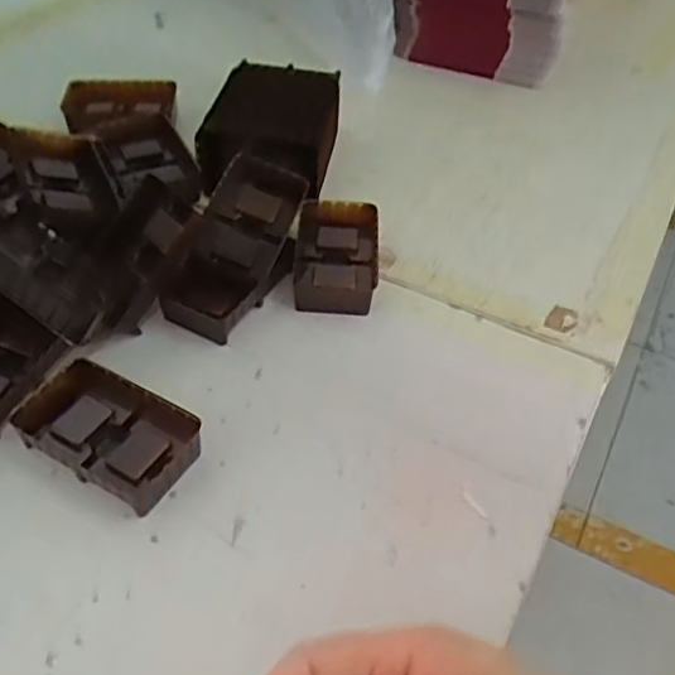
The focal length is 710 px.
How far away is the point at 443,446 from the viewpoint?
0.421 meters

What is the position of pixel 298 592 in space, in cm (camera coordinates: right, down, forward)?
(-2.0, 13.0, 36.1)

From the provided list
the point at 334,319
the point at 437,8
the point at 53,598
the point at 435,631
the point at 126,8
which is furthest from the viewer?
the point at 126,8

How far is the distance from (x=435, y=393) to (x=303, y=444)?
0.300 ft

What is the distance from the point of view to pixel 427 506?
0.394m

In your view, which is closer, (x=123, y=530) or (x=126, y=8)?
(x=123, y=530)

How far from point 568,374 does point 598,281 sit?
0.101 m

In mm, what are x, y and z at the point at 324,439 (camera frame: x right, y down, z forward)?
(-7, 61, 422)

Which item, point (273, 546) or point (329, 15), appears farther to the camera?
point (329, 15)

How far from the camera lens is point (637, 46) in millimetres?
803

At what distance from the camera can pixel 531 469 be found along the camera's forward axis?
414mm

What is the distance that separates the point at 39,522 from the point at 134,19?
2.104ft

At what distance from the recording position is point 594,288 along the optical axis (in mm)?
522

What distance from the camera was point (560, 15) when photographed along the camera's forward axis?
0.677 m

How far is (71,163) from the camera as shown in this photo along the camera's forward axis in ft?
1.724

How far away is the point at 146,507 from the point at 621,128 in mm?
780

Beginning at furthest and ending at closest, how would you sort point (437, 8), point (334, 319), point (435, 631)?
point (437, 8) → point (334, 319) → point (435, 631)

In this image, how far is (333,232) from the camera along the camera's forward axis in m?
0.529

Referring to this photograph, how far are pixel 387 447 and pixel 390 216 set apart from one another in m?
0.231

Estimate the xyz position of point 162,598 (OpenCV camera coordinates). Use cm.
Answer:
(-8.7, 13.0, 35.5)

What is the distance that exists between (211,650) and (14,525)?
5.01 inches

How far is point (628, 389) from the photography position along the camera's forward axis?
55.42 inches
